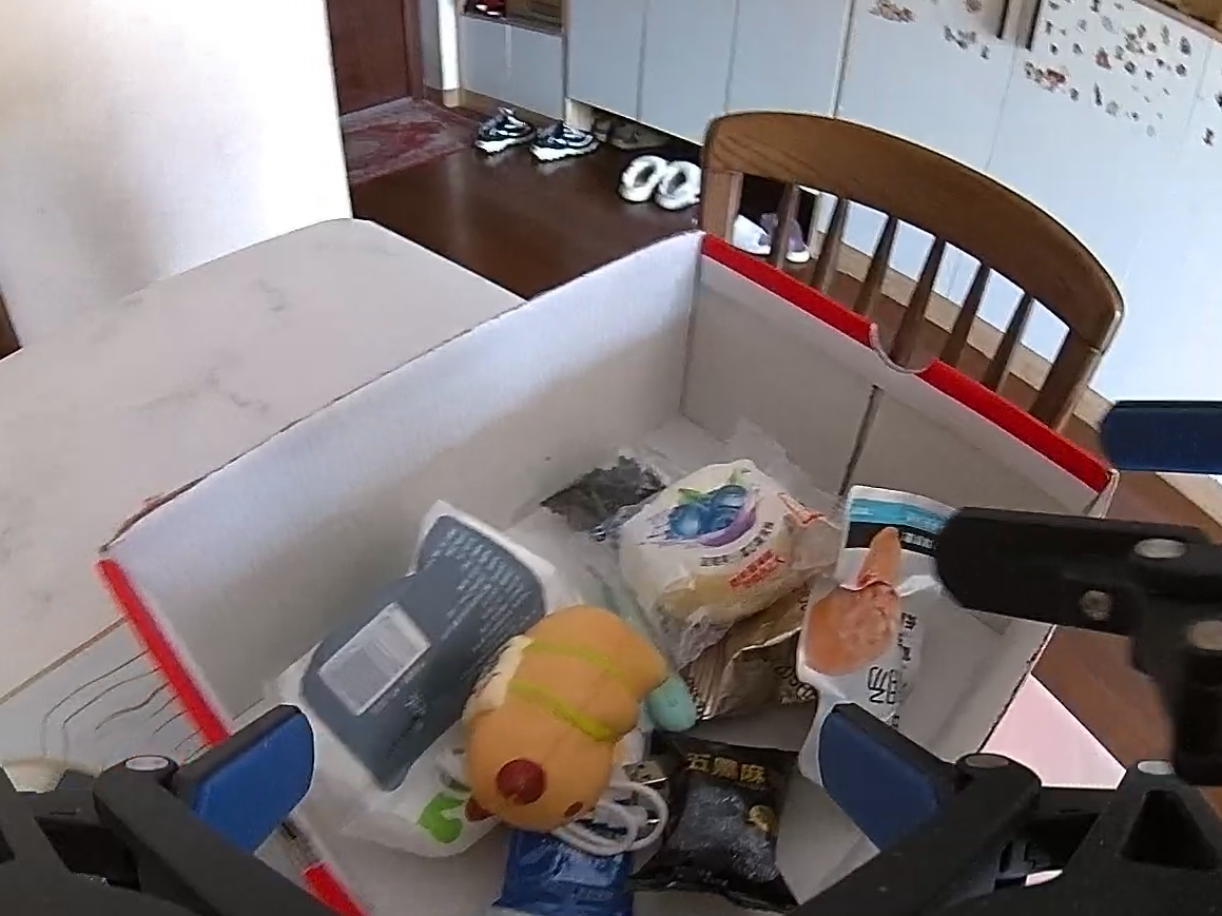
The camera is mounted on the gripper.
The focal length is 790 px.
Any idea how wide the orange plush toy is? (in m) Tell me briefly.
Side to side, the width of the orange plush toy is about 0.043 m.

